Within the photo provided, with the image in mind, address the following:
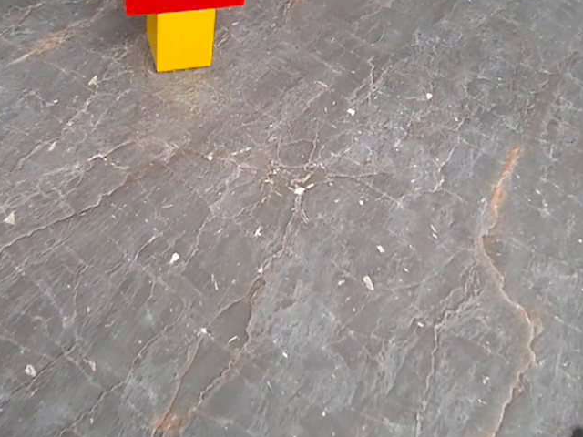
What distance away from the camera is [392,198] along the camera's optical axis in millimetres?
313

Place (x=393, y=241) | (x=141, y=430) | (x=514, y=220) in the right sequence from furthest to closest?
(x=514, y=220) > (x=393, y=241) > (x=141, y=430)

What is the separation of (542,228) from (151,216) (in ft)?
0.634

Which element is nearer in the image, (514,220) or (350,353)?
(350,353)

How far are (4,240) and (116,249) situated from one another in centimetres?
4.9

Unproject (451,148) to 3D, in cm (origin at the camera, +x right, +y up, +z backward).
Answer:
(8.6, 3.8, -33.9)

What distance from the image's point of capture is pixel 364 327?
0.273m

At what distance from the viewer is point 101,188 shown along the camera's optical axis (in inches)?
11.24

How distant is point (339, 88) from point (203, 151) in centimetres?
9.2

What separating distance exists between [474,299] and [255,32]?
0.189m

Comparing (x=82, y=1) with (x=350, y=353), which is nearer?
(x=350, y=353)

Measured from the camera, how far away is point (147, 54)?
33.8cm

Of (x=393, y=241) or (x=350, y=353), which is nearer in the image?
(x=350, y=353)

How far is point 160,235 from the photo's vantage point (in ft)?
0.911

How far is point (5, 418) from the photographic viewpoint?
0.227 meters

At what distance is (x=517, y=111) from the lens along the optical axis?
1.201ft

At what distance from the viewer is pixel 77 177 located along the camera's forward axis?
0.939 feet

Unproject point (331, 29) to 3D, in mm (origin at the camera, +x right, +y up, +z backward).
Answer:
(24, 113, -378)

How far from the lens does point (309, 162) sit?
0.316 metres

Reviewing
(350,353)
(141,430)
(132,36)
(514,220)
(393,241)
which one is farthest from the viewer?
(132,36)

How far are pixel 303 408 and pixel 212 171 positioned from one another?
11.3 cm

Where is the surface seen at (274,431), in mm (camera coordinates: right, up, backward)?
(-7, -73, -243)

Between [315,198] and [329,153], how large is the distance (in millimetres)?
29
